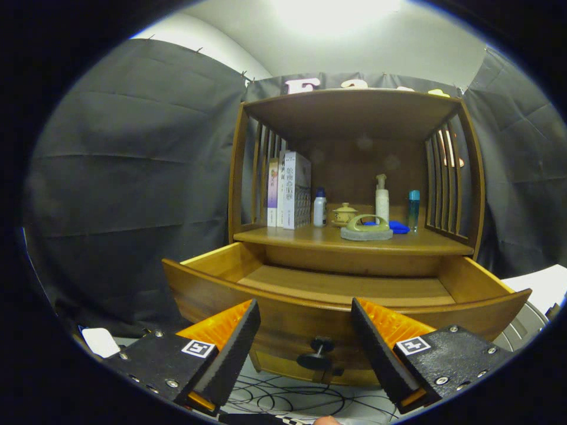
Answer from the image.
**Question:** Please identify which of the top shelf near (353, 109) and the blue-capped bottle near (413, 209) is nearest the camera.
**Answer:** The top shelf

**Question:** What is the distance between the camera and the white pump bottle near (382, 199)?
**Answer:** 54.3 cm

**Question:** In this picture, how far from the camera is the olive handle near (366, 228)?
**Answer:** 39.6 cm

